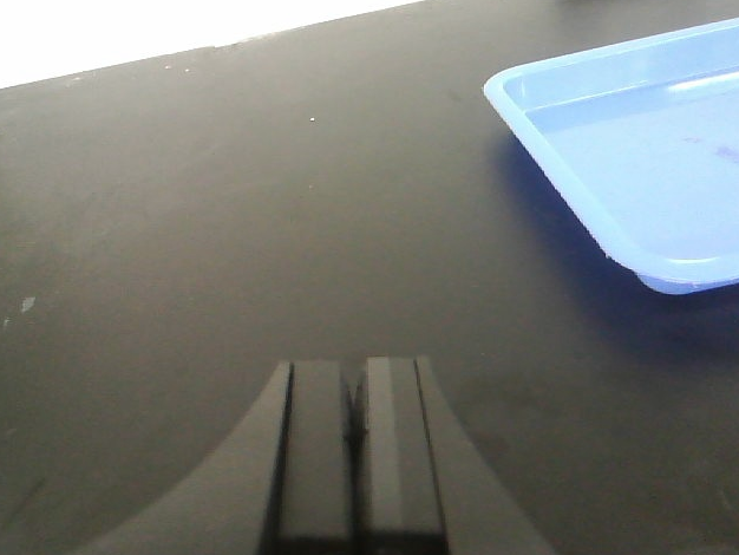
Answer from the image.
> Need depth of the surface at (639, 24) from the camera.
22.0 inches.
> Looking at this photo, is the surface at (237, 87) farther from the camera than the surface at (12, 398)? Reply YES or NO.
YES.
> Can you tell if the surface at (497, 522) is closer to the camera than the surface at (561, 424)? Reply YES or NO.
YES.
> Estimate the camera's range to the surface at (659, 469).
8.7 inches.
> distance from camera to the surface at (533, 455)?
9.1 inches.
